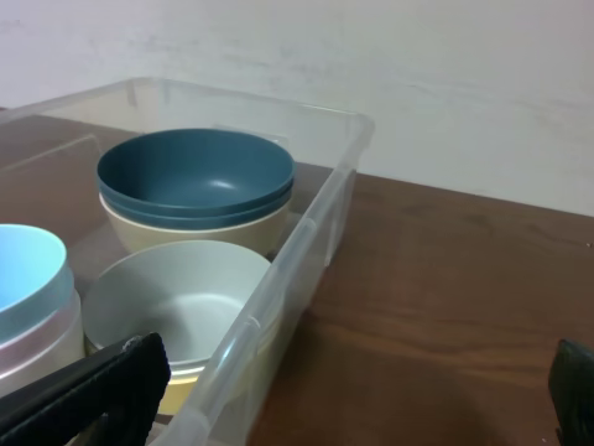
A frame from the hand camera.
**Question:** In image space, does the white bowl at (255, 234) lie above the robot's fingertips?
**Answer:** Yes.

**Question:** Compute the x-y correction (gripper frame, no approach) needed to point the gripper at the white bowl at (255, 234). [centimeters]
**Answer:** Left 8.1 centimeters, down 7.4 centimeters.

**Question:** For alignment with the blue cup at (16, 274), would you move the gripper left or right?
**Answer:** Left.

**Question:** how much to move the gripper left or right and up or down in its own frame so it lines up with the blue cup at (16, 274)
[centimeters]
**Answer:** Left 18.0 centimeters, down 4.3 centimeters.

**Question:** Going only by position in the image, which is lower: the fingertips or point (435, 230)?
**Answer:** The fingertips.

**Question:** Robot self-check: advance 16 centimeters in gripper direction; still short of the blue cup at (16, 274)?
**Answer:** No.

